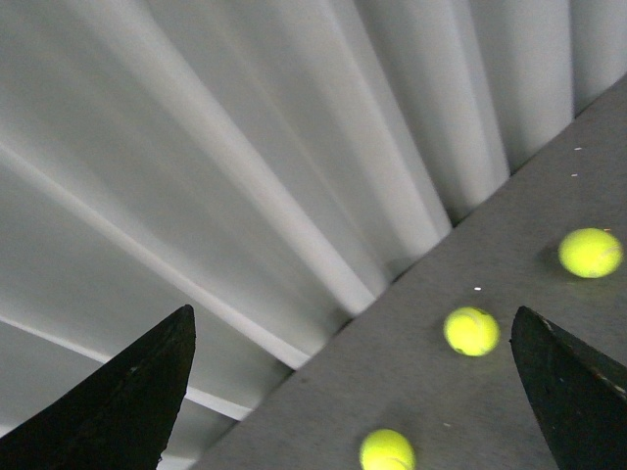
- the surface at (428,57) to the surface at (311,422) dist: 22.7 inches
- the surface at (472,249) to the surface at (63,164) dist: 24.2 inches
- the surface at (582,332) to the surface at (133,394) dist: 23.5 inches
